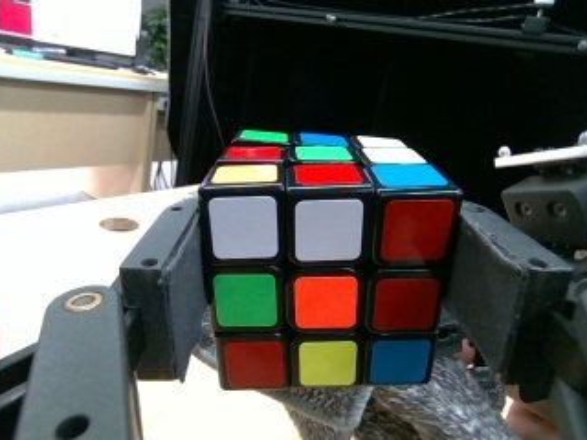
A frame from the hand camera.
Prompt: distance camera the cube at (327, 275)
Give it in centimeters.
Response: 9.5 cm.

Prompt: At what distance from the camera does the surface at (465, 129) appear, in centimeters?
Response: 110.4 cm.

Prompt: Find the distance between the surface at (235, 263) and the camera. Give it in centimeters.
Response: 9.3 cm.

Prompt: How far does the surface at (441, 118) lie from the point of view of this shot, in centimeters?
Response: 113.5 cm.

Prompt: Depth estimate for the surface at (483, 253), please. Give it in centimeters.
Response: 8.3 cm.

